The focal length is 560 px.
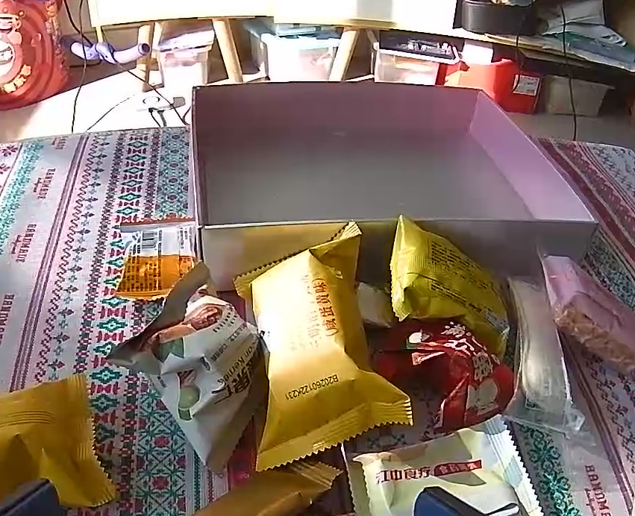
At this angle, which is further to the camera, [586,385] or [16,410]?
[586,385]

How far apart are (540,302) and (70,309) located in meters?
0.266

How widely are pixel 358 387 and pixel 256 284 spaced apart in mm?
81

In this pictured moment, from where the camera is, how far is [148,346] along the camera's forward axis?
227 millimetres

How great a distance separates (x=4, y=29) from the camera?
3.471 feet

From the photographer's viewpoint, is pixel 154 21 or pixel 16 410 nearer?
pixel 16 410

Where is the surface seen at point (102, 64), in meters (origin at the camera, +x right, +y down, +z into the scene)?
(-0.516, -0.508, 1.275)

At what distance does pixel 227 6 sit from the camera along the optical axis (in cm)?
110.2

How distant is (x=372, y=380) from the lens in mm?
225

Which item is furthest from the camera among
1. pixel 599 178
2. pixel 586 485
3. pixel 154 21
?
pixel 154 21

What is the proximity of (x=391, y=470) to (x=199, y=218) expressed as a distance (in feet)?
0.529

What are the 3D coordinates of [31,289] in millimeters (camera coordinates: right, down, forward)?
(-171, 15, 305)

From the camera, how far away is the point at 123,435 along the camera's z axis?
0.241 metres

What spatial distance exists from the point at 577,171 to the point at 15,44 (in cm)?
118.5

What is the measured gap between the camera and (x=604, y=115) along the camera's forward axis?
1410mm

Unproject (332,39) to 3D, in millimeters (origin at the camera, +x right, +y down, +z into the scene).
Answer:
(47, -505, 1213)

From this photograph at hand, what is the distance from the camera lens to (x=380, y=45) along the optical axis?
4.003ft

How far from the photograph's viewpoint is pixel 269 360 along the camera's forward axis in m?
0.239

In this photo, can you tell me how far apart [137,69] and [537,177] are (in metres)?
1.048

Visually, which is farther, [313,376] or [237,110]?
[237,110]

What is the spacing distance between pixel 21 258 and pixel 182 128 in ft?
0.634

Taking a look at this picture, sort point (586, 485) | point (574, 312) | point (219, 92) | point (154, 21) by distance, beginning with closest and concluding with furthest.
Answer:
1. point (586, 485)
2. point (574, 312)
3. point (219, 92)
4. point (154, 21)

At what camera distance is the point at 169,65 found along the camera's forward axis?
1.213 m
